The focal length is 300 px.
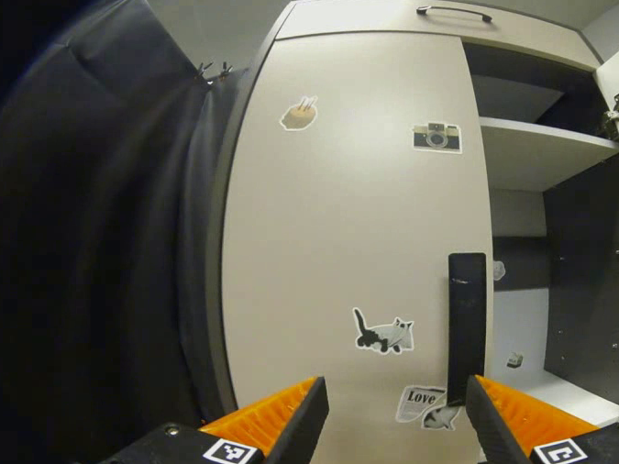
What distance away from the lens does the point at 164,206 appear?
2.531 feet

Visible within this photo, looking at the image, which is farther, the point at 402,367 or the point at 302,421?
the point at 402,367

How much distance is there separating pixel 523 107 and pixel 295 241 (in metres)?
0.524

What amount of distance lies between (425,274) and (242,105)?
0.286 metres

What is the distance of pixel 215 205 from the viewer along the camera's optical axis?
0.944 feet

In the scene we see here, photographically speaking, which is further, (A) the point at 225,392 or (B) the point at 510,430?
(A) the point at 225,392

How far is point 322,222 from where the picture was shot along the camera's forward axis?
10.25 inches

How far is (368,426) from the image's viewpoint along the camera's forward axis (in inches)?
8.64

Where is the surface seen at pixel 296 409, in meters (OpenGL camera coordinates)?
(-0.012, -0.087, -0.108)

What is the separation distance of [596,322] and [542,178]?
30.9cm

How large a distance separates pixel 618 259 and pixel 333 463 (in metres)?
0.479

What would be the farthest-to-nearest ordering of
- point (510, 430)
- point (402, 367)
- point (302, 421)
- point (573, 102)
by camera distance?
1. point (573, 102)
2. point (402, 367)
3. point (302, 421)
4. point (510, 430)

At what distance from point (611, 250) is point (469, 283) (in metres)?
0.311

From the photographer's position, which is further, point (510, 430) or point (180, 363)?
point (180, 363)

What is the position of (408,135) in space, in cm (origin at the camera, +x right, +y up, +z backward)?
(8.9, 10.8, -25.7)

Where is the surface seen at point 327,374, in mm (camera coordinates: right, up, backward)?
(9, -145, -237)

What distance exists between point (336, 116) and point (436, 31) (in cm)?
21.2

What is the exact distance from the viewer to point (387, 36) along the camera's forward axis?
294mm

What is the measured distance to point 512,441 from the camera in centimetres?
5.5

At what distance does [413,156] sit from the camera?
0.826ft

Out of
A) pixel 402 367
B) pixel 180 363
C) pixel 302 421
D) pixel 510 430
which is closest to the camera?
pixel 510 430

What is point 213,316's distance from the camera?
10.61 inches

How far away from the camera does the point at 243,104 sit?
0.309 m
